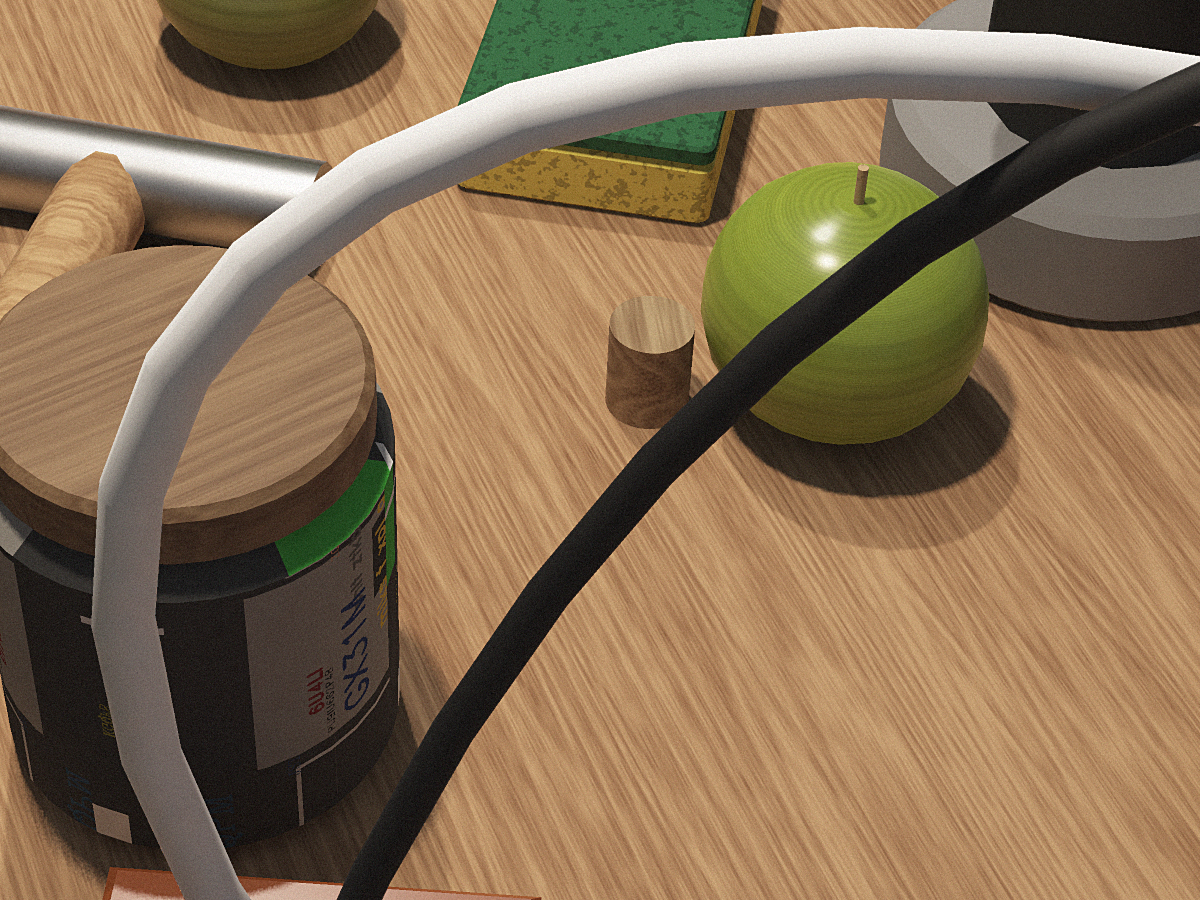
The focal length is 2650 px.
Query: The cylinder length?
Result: 3.2 centimetres
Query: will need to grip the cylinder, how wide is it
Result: 2.0 centimetres
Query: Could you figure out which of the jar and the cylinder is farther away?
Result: The cylinder
